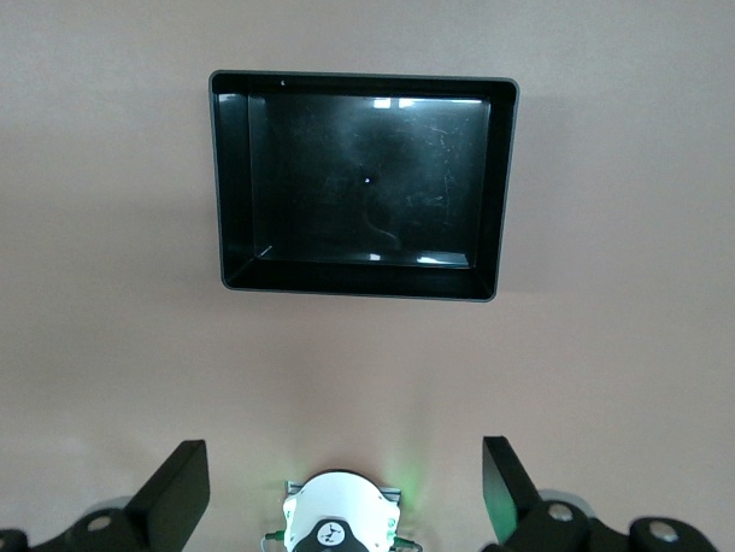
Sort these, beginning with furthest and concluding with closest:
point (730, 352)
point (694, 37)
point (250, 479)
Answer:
point (250, 479)
point (730, 352)
point (694, 37)

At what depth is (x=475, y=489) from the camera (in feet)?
2.404

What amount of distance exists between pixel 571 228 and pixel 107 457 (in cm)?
80.2

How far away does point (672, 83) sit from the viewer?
53.5 centimetres

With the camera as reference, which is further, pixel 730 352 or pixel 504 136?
pixel 730 352

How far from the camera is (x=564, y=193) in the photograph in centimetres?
58.4

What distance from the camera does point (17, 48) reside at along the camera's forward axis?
584 mm

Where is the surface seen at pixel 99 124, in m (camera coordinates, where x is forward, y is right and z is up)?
(0.604, -0.346, 0.196)

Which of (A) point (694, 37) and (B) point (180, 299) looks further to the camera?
(B) point (180, 299)

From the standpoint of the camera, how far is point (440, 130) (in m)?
0.564

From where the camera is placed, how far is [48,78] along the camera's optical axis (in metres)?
0.591

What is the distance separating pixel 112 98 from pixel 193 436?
0.508m

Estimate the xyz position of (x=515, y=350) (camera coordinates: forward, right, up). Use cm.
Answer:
(65.4, 20.9, -10.5)

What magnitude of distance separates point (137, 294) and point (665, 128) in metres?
0.731

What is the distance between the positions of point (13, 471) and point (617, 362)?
3.242ft

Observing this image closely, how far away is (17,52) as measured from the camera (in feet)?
1.919

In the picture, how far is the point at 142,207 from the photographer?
635 millimetres

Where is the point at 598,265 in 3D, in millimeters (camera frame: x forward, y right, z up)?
(608, 305, 14)

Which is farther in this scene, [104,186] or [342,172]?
[104,186]

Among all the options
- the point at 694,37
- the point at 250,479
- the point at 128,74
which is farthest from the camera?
the point at 250,479

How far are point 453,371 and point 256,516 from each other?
1.399 ft

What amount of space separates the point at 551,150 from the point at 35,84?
25.75 inches

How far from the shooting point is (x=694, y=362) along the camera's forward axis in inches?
25.05
